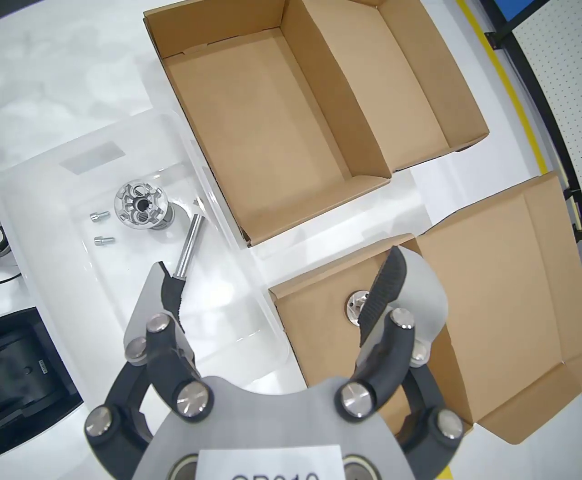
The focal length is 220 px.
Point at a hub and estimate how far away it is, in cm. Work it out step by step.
Location: (138, 210)
Endpoints: (143, 181), (143, 229)
Apparent span = 229 - 181 = 48 px
True span ~ 5.7 cm
Depth = focal length * true span / apparent span = 220 * 5.7 / 48 = 26.1 cm
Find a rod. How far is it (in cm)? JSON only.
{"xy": [190, 246], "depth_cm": 31.2}
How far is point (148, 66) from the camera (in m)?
0.321
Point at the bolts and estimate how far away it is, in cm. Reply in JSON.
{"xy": [99, 217], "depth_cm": 29.8}
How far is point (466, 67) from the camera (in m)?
1.190
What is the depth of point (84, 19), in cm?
30.8
